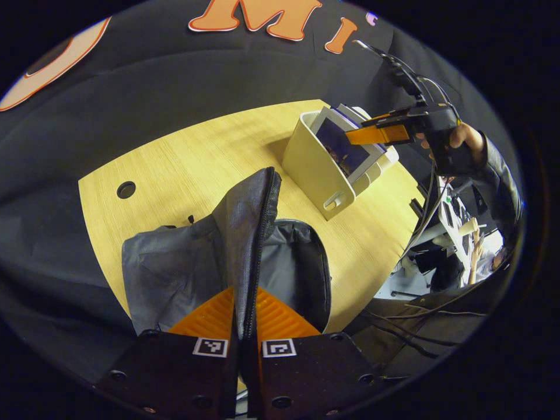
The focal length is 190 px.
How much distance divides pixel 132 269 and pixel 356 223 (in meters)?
0.588

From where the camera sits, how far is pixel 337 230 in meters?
0.496

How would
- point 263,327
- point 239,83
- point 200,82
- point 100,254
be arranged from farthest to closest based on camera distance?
point 239,83, point 200,82, point 100,254, point 263,327

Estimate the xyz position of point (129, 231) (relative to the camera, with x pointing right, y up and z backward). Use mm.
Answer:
(-336, -54, -320)

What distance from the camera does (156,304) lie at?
24.8cm

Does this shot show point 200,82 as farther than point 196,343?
Yes

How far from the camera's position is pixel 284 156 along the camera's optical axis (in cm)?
50.3

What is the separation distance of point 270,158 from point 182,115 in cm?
31.4

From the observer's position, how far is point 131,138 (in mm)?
366

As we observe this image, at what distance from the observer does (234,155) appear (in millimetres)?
506

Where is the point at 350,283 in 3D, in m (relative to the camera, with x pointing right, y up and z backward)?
(0.195, -0.214, -0.435)

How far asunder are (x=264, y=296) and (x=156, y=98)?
0.518m

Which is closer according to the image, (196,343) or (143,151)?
(196,343)

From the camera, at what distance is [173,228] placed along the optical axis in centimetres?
33.7

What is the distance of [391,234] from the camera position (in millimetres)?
567

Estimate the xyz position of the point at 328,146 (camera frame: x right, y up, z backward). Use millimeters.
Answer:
(118, 167, -406)

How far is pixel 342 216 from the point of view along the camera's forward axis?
52.7 cm

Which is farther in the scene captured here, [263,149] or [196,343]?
[263,149]

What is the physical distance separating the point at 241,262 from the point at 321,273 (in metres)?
0.269

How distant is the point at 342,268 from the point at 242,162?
16.60 inches

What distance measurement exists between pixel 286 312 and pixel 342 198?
1.206 feet

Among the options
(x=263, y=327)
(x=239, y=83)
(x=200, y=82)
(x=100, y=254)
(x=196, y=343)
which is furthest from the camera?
(x=239, y=83)

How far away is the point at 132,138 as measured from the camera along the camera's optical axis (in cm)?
36.7
